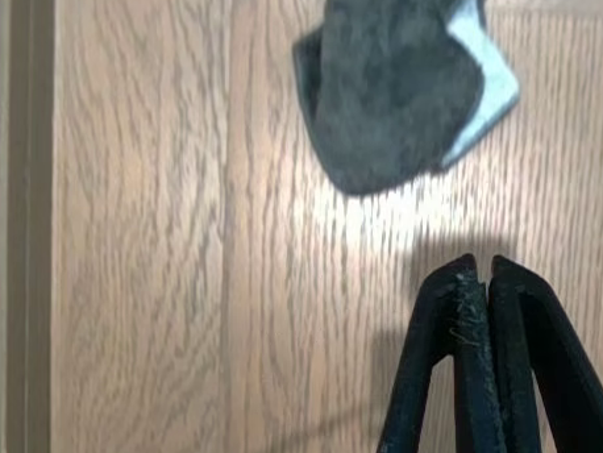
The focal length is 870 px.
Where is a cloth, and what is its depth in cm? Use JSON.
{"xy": [395, 94], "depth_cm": 53.3}
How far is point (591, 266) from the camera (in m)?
0.579
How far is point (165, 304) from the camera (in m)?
0.583
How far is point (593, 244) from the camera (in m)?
0.577
